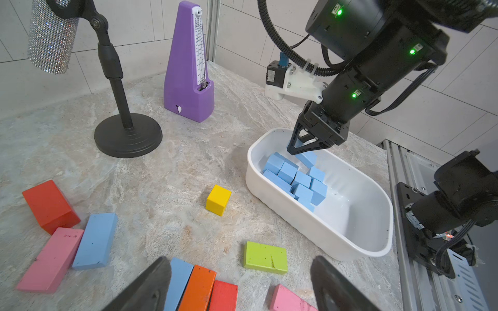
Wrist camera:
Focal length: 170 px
Which side of the image centre is crowded by the orange brick at (52, 211), left or right?
=> left
Is the pink block at (44, 275) in the direction the gripper goes when it moves right in the camera image?
=> no
